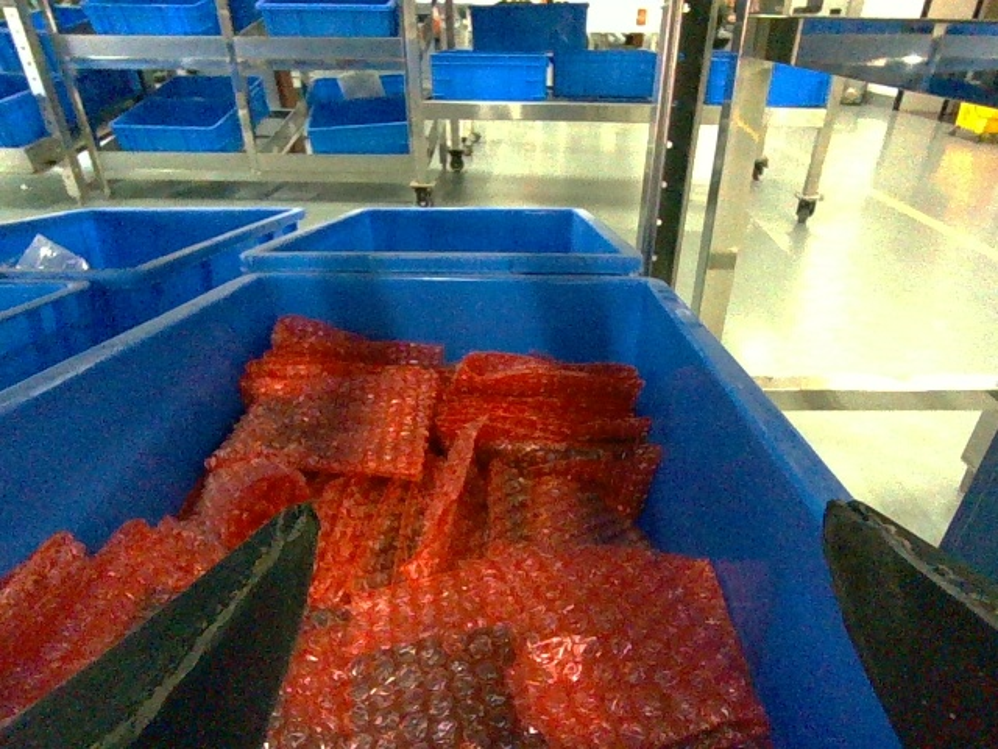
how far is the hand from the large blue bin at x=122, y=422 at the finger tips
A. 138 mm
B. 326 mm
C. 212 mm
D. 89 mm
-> B.
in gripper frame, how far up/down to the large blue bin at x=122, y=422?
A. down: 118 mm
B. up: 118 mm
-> A.
